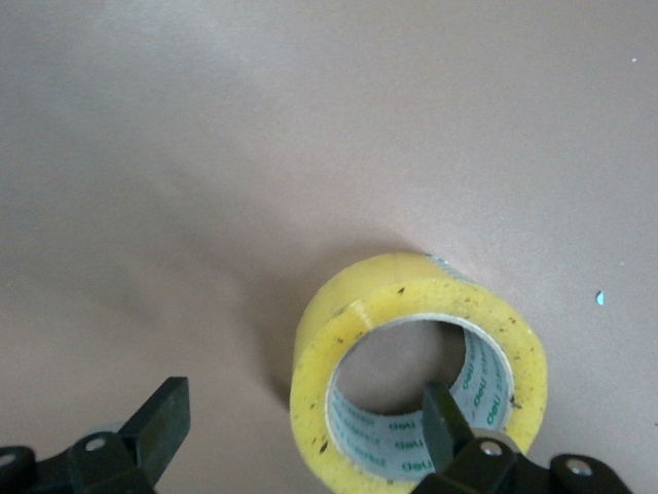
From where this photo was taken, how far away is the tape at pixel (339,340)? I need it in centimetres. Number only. 15
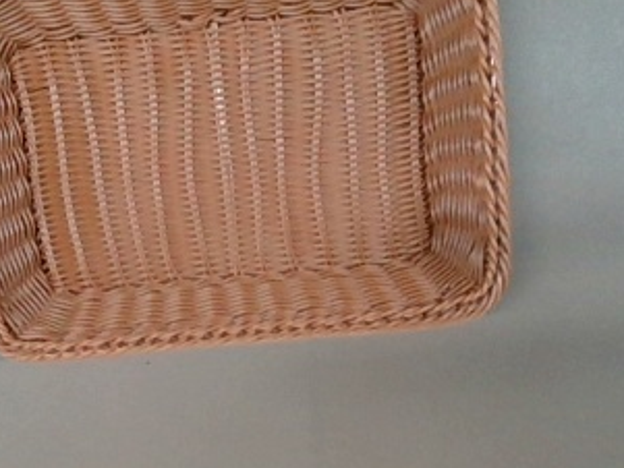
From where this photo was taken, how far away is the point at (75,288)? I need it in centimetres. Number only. 56
